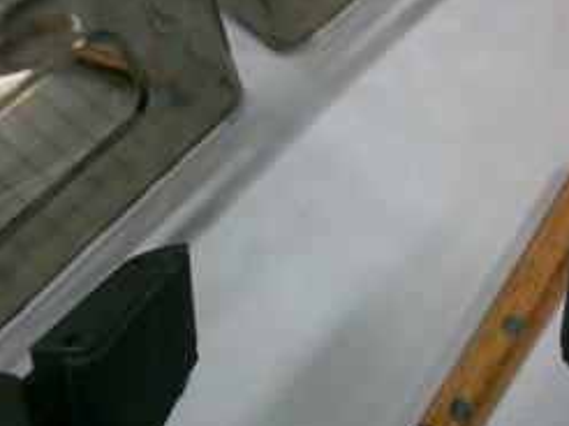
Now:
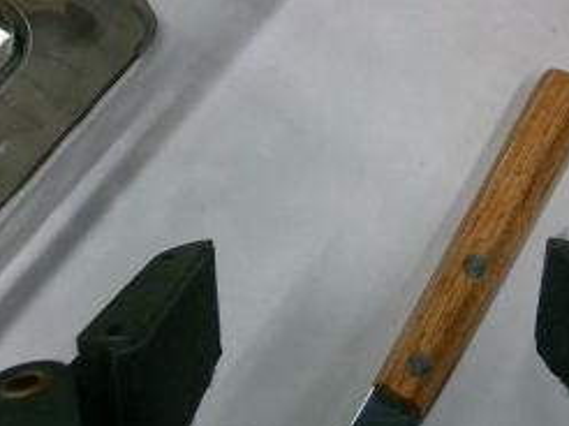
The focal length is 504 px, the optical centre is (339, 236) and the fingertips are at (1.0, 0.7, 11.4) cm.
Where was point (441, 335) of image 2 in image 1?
[482, 385]
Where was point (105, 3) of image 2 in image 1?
[202, 74]
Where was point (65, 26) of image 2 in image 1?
[171, 92]
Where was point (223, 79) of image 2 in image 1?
[295, 145]
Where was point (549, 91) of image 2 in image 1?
out of view
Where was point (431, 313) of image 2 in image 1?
[473, 365]
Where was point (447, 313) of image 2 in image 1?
[487, 366]
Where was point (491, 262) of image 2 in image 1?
[528, 325]
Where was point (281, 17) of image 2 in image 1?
[348, 96]
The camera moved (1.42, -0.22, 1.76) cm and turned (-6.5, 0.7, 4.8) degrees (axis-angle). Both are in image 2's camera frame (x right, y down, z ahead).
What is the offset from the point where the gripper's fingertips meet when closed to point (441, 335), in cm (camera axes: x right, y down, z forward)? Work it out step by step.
Match in image 1: (482, 385)
Lens distortion: small
With the camera's turn undone = (482, 385) rotated by (6.5, -0.7, -4.8) degrees = (481, 313)
Shift in x = 481 - 441 = 40 px
Pixels from centre = 481 - 339 = 142 px
Depth = (focal length * move right - pixels from centre * move ahead) / shift = (504 * 1.42 - 142 * 1.76) / 40 = (715.68 - 249.92) / 40 = 465.76 / 40 = 11.6 cm
Right of the camera = (x - centre x) * depth / focal length = (441 - 339) * 11.6 / 504 = 2.3 cm
Down from the camera = (y - centre y) * depth / focal length = (335 - 236) * 11.6 / 504 = 2.3 cm
From the fingertips = (right, down, depth) - fingertips = (2.3, 2.3, 11.6) - (1.0, 0.7, 11.4) = (1.3, 1.6, 0.2) cm
If I closed now, would that point be between the fingertips? maybe
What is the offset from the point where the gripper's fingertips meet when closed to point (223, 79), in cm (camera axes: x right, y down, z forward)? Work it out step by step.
Match in image 1: (295, 145)
Lens distortion: small
With the camera's turn undone = (295, 145) rotated by (6.5, -0.7, -4.8) degrees = (277, 89)
Shift in x = 277 - 223 = 54 px
Pixels from centre = 277 - 339 = -62 px
Depth = (focal length * move right - pixels from centre * move ahead) / shift = (504 * 1.42 - (-62) * 1.76) / 54 = (715.68 - (-109.12)) / 54 = 824.8 / 54 = 15.3 cm
Right of the camera = (x - centre x) * depth / focal length = (223 - 339) * 15.3 / 504 = -3.5 cm
Down from the camera = (y - centre y) * depth / focal length = (79 - 236) * 15.3 / 504 = -4.8 cm
From the fingertips = (right, down, depth) - fingertips = (-3.5, -4.8, 15.3) - (1.0, 0.7, 11.4) = (-4.5, -5.5, 3.9) cm
If I closed now, would that point be between the fingertips? no
